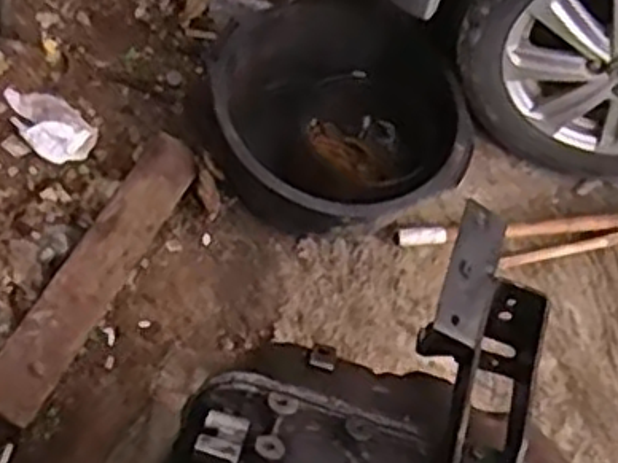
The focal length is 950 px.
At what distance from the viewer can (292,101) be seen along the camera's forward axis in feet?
5.479

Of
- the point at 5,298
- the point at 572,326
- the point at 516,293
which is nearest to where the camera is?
the point at 516,293

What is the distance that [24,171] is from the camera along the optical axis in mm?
1544

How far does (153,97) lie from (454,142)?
555 millimetres

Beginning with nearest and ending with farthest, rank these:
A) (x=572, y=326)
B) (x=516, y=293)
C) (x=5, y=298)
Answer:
(x=516, y=293) → (x=5, y=298) → (x=572, y=326)

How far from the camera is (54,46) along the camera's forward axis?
168.2cm

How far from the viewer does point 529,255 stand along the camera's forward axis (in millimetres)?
1664

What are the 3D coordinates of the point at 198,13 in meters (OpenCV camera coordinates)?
(-0.209, -0.412, 1.808)

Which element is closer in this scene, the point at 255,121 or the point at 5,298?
the point at 5,298

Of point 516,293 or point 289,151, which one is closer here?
point 516,293

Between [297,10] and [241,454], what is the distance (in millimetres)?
1129

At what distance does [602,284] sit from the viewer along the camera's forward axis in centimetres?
165.0

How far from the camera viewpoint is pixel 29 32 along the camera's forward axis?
5.464ft

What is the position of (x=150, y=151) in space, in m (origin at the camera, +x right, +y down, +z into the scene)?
(-0.263, -0.132, 1.573)

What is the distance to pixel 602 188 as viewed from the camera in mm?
1747

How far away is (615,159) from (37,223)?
100.9cm

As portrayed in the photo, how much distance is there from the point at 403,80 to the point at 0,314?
0.783 meters

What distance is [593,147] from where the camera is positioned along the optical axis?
1.694 m

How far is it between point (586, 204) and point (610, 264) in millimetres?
137

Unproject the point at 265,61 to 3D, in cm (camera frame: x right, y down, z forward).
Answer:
(-7.6, -29.6, 166.2)

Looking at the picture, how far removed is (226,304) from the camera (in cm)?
153.5

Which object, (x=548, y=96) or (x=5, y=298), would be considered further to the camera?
(x=548, y=96)

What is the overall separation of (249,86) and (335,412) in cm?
105.1
